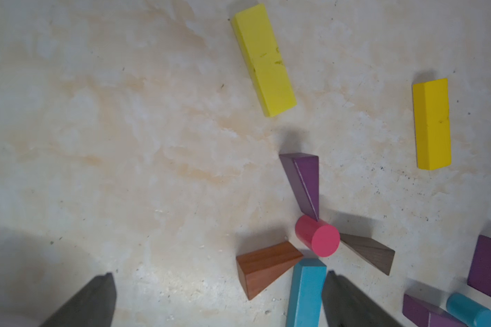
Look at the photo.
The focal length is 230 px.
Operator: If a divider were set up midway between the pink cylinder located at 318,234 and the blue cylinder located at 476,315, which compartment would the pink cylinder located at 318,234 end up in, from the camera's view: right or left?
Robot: Left.
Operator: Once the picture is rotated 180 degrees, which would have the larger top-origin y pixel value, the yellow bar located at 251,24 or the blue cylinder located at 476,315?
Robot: The yellow bar.
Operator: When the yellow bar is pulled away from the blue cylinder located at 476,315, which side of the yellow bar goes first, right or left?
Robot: Left.
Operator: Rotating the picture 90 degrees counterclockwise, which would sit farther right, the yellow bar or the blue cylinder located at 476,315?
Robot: The blue cylinder.
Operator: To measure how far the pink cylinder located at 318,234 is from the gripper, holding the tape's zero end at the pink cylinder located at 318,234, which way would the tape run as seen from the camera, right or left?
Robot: Left.
